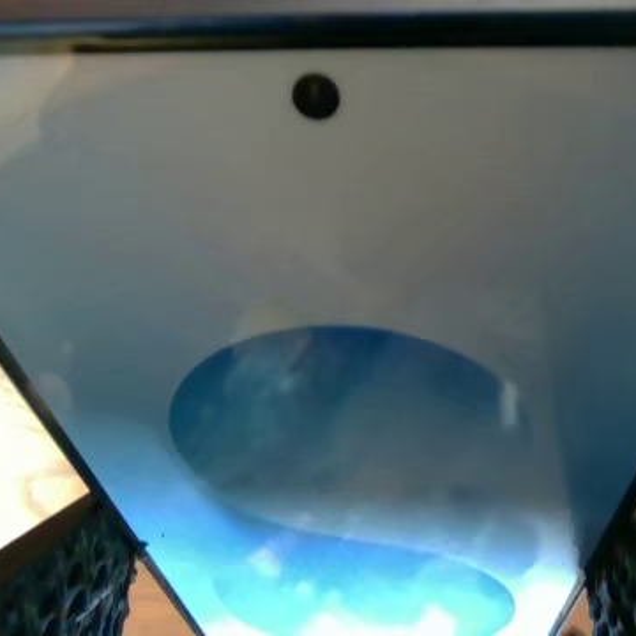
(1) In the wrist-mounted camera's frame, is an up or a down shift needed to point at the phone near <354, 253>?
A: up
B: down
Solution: A
